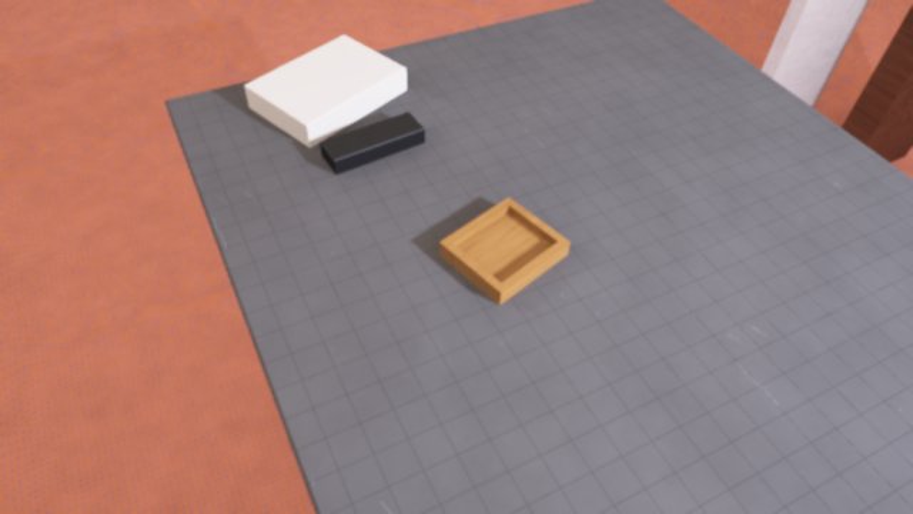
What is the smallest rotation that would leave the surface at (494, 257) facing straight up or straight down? 0°.
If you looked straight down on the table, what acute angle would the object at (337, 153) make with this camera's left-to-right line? 32°.
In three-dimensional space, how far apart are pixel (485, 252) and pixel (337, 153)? 0.16 m.
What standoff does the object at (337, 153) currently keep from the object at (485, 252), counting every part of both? 0.11 m.
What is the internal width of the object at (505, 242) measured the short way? 0.05 m.
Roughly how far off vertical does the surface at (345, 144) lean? 90°.
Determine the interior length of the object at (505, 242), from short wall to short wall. 0.06 m.
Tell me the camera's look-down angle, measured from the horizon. 48°.
